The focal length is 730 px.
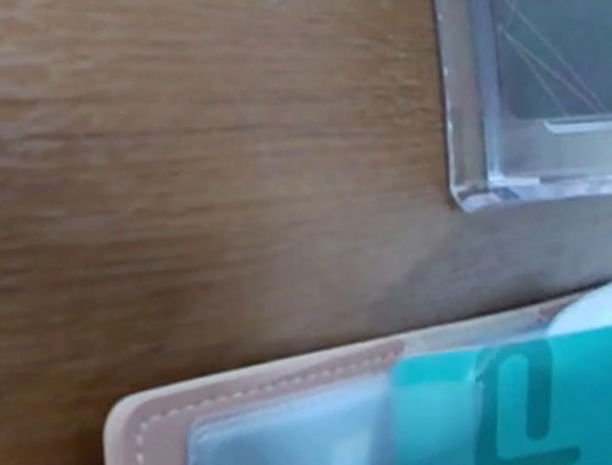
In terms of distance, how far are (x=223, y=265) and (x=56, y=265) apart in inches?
0.95

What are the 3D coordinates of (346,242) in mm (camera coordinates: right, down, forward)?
(6, 2, 114)

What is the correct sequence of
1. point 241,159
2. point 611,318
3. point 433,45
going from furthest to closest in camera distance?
point 611,318 > point 433,45 > point 241,159

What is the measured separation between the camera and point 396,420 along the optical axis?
0.115 meters

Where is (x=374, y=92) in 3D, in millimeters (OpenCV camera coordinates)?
(11, -22, 117)

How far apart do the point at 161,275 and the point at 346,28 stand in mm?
49

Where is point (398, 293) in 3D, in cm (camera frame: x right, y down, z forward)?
(1.6, 1.0, 12.2)

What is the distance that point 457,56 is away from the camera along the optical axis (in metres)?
0.125

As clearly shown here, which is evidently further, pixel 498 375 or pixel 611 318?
pixel 611 318

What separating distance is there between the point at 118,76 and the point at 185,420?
46 millimetres

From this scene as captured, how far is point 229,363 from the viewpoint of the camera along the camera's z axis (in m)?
0.101

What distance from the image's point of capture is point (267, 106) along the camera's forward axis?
0.339 feet

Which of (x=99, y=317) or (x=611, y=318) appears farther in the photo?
(x=611, y=318)

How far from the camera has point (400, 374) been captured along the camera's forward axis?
0.116 meters

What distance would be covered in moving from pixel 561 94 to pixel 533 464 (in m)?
0.061

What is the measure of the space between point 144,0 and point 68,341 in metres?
0.045

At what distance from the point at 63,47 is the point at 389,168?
0.058 meters

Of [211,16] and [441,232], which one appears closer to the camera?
[211,16]

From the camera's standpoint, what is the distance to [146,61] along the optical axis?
9.1 centimetres

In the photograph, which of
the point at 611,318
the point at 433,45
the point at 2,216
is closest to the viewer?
the point at 2,216

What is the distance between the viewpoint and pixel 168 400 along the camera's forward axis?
3.64 inches

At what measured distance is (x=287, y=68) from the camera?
0.105 m

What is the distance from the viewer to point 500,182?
12.7 cm
